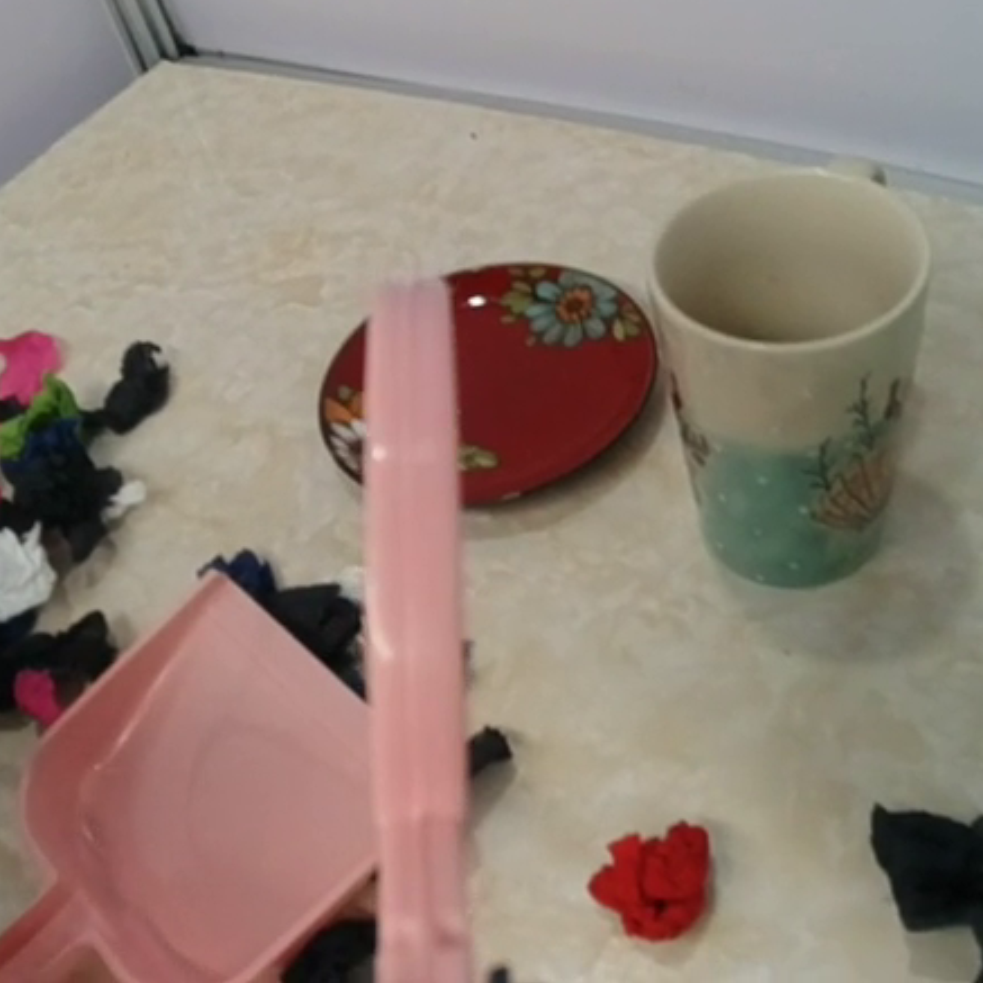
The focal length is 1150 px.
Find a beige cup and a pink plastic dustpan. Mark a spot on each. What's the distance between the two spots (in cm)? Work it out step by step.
Beige cup: at (788, 282), depth ≈ 40.5 cm
Pink plastic dustpan: at (199, 795), depth ≈ 41.9 cm
Difference across the image ≈ 29.0 cm
Depth difference = 41.9 - 40.5 = 1.4 cm
Straight-line distance = sqrt(difference across the image^2 + depth difference^2) = sqrt(29.0^2 + 1.4^2) = 29.0 cm
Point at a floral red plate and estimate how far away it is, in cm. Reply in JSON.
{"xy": [552, 343], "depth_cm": 54.7}
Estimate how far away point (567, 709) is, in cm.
42.0
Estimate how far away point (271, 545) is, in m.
0.514
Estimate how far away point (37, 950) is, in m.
0.380
